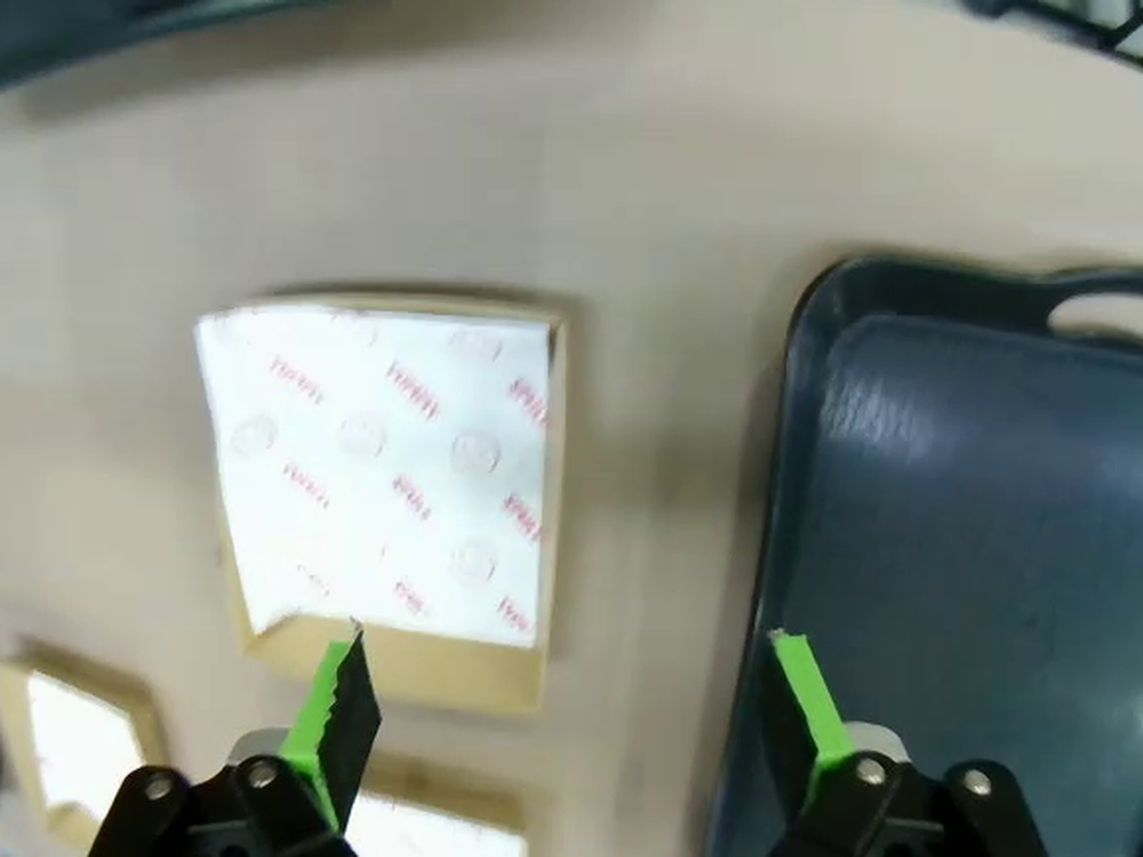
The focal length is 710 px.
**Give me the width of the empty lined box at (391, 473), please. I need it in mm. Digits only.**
132

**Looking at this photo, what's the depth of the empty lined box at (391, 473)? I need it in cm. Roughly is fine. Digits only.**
28

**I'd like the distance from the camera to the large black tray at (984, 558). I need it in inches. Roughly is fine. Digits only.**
9

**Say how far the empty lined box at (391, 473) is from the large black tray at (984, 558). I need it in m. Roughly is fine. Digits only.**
0.24

